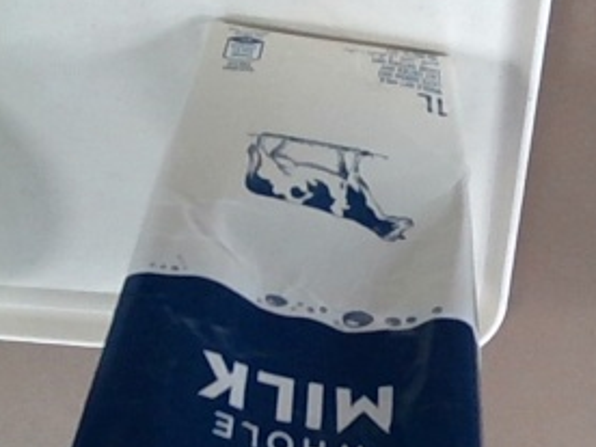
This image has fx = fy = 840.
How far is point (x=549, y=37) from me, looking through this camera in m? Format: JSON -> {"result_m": 0.244}
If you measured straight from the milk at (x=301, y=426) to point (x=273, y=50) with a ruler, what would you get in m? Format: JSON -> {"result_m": 0.130}
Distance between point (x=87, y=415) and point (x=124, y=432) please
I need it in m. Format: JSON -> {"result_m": 0.008}
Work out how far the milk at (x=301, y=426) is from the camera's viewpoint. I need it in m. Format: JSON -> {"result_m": 0.147}
